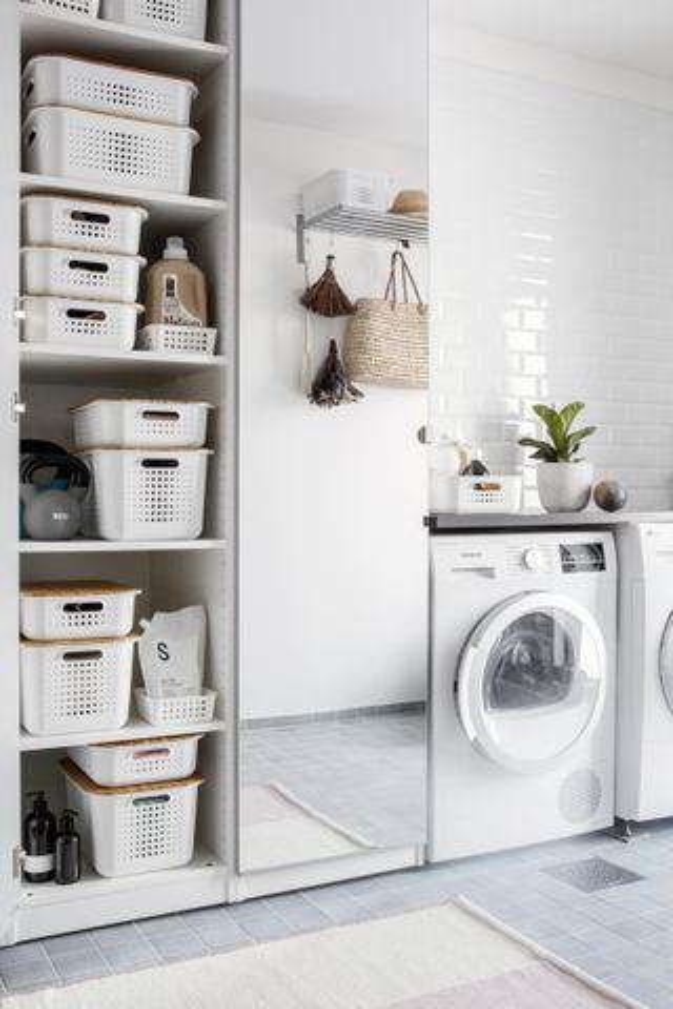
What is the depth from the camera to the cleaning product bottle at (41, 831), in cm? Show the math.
Edges: (39, 791), (39, 882)
Actual size across the line of sight ~ 23.5 cm
Apparent size = 882 - 791 = 91 px
Focal length ~ 1090 px
Depth = focal length * actual size / apparent size = 1090 * 23.5 / 91 = 281.5 cm
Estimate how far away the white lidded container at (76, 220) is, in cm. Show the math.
Edges: (20, 218), (142, 229)
Actual size across the line of sight ~ 30.9 cm
Apparent size = sqrt((142 - 20)**2 + (229 - 218)**2) = 122 px
Depth = focal length * actual size / apparent size = 1090 * 30.9 / 122 = 276.1 cm
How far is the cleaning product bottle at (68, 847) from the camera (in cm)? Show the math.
Edges: (68, 808), (68, 884)
Actual size across the line of sight ~ 19.4 cm
Apparent size = 884 - 808 = 76 px
Depth = focal length * actual size / apparent size = 1090 * 19.4 / 76 = 278.2 cm
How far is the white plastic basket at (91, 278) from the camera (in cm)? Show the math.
Edges: (20, 269), (139, 280)
Actual size across the line of sight ~ 30.2 cm
Apparent size = sqrt((139 - 20)**2 + (280 - 269)**2) = 120 px
Depth = focal length * actual size / apparent size = 1090 * 30.2 / 120 = 274.3 cm
